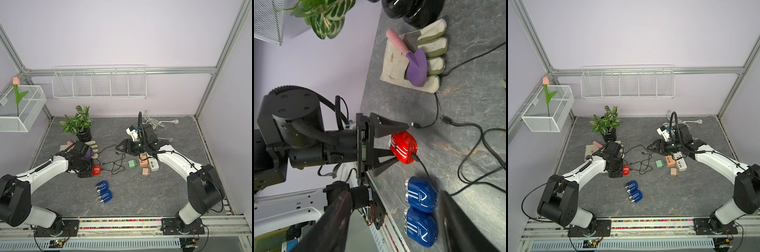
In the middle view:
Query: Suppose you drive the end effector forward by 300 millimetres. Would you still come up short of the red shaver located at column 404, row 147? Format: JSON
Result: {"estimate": false}
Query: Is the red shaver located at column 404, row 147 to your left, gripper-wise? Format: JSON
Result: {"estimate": false}
